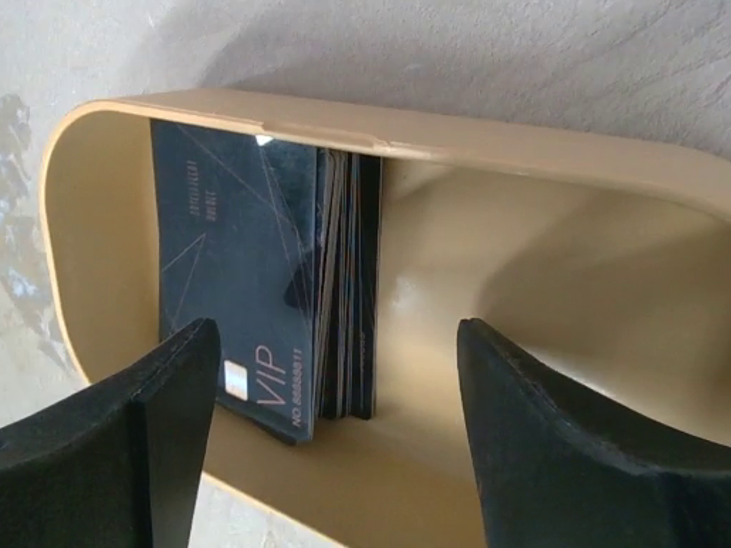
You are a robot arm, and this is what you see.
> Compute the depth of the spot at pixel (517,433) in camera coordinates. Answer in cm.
approximately 10.0cm
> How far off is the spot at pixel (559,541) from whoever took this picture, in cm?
approximately 8.1cm
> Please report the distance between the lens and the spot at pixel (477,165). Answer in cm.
approximately 10.1cm
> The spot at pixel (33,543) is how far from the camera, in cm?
approximately 6.0cm
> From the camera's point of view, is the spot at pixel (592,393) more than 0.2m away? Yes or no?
no
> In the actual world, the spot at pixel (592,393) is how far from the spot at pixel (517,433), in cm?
approximately 1.3cm
